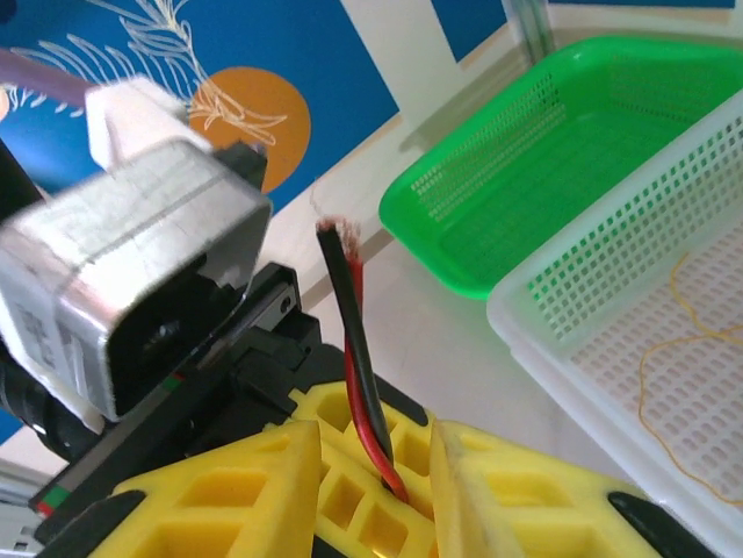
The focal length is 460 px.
Operator: Ignoring left-right and up-down, how far ahead of the fingers along the gripper's pointing direction is the white basket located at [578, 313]?
1. 21.7 cm 2. 15.1 cm 3. 31.0 cm 4. 44.5 cm
Robot: 3
Operator: Determine the left-right offset of the white basket from the fingertips.
1. left 19.8 cm 2. right 19.8 cm
Robot: 2
